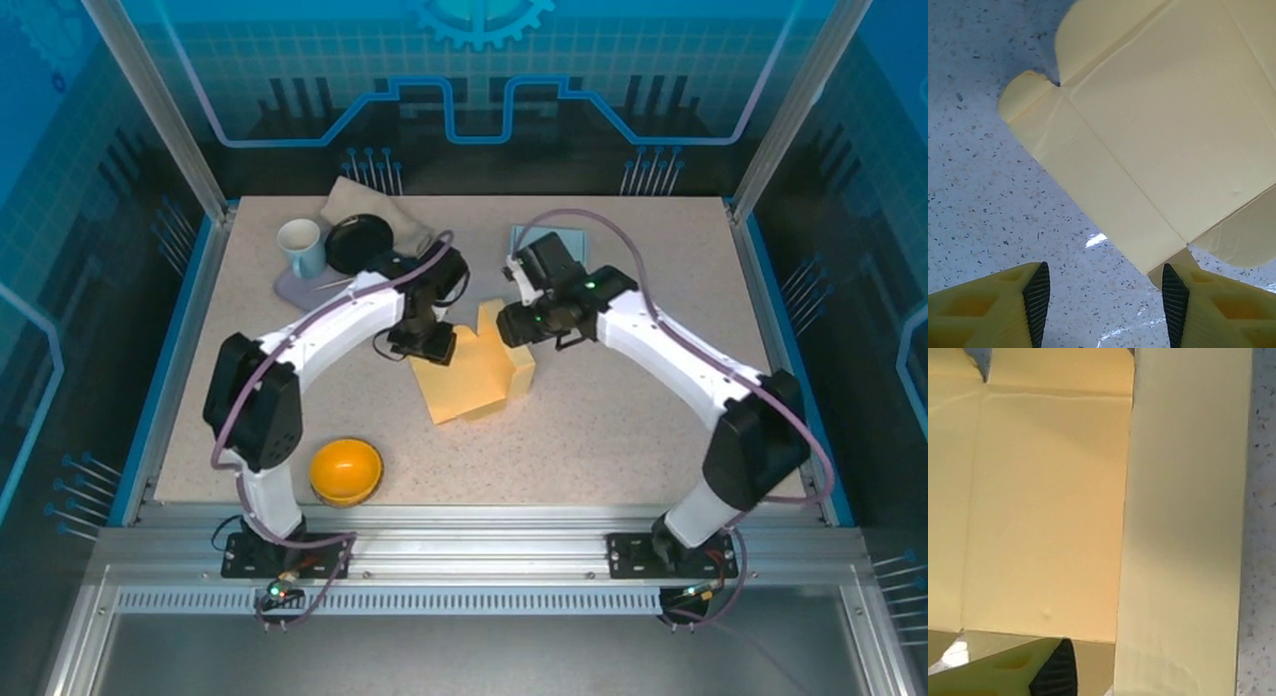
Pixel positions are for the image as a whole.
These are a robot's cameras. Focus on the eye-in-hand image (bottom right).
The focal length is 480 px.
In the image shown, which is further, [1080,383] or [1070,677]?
[1080,383]

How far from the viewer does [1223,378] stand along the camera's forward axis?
0.486ft

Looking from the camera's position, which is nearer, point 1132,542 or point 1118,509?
point 1132,542

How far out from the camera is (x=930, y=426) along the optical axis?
0.292 meters

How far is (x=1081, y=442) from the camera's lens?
268mm

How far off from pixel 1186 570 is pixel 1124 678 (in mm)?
39

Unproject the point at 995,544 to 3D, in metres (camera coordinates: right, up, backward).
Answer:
(-0.058, -0.012, -0.281)

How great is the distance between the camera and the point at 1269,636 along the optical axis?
0.792 feet

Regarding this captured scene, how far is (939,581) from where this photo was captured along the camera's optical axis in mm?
290

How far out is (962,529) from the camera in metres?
0.287

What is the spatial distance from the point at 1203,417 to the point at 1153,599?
60mm

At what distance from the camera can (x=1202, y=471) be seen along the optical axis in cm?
15.0

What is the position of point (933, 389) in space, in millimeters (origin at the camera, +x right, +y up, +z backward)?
(-98, 78, -291)

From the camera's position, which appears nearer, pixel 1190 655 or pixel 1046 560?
pixel 1190 655

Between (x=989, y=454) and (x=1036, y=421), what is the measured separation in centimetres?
3.3

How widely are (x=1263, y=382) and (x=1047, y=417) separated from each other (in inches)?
4.76

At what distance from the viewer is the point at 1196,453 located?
0.492 feet
